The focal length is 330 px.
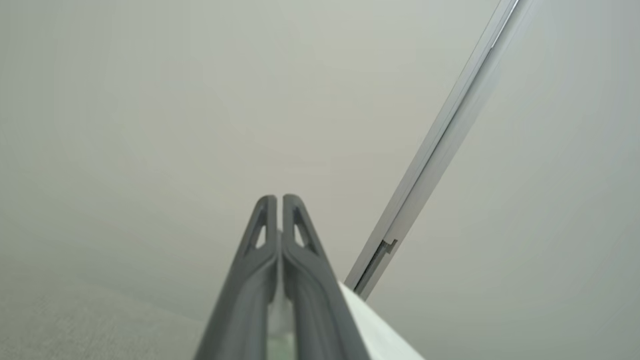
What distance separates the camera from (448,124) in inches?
26.24

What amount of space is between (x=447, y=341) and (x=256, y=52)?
768mm

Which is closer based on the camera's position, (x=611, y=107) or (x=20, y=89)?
(x=20, y=89)

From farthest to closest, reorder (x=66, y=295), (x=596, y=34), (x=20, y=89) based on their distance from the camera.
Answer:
(x=596, y=34) > (x=20, y=89) > (x=66, y=295)

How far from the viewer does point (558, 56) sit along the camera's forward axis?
2.176ft

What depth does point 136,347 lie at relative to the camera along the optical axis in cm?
30.8

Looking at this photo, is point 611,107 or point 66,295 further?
point 611,107

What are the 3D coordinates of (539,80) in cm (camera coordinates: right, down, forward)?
(42.8, -19.4, 67.0)

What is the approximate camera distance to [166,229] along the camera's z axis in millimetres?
648

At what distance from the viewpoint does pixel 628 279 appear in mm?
796

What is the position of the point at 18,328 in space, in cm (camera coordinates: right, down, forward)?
(-27.4, 13.6, 26.0)

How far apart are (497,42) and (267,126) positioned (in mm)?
463

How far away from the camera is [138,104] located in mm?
590

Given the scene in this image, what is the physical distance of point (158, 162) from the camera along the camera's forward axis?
61.8cm

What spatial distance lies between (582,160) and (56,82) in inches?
42.01

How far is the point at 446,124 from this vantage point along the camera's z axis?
666 millimetres

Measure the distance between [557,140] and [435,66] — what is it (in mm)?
304

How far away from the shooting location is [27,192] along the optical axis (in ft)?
1.970

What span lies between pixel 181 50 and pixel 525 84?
0.663 m

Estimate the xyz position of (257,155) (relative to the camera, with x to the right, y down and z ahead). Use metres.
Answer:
(-0.125, -0.049, 0.638)

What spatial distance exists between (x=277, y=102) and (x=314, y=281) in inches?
22.78

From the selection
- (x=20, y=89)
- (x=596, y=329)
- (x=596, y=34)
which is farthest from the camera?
(x=596, y=329)

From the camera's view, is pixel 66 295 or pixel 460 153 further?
pixel 460 153
